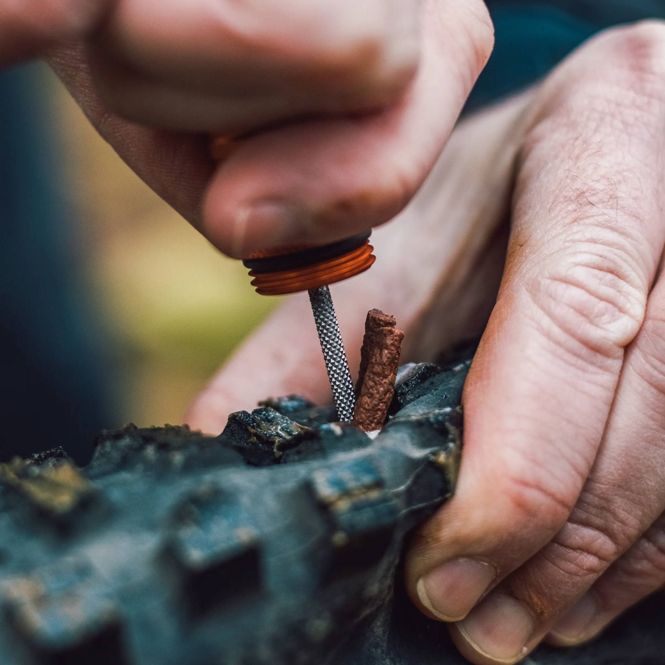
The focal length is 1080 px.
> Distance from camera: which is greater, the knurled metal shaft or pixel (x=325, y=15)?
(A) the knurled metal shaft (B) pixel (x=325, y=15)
A
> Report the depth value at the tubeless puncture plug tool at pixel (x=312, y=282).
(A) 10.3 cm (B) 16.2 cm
B
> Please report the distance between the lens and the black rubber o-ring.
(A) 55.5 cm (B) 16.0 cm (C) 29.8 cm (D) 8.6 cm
B
